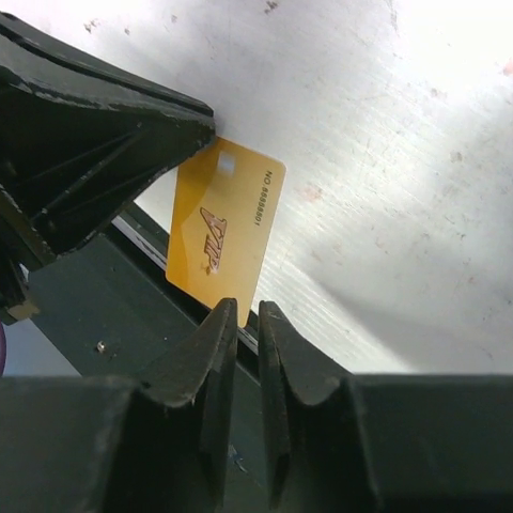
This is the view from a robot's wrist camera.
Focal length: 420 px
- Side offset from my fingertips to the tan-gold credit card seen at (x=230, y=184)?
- 8mm to the left
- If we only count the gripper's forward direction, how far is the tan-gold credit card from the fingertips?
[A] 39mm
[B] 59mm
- [B]
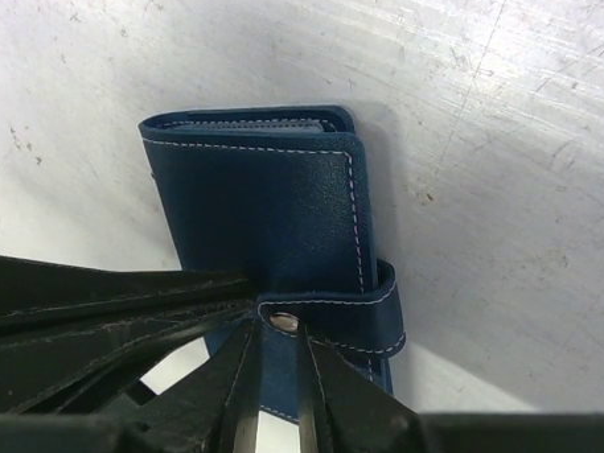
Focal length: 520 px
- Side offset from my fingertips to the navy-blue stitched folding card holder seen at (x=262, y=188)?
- 4mm to the left
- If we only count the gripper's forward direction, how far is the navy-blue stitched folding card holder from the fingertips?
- 20mm
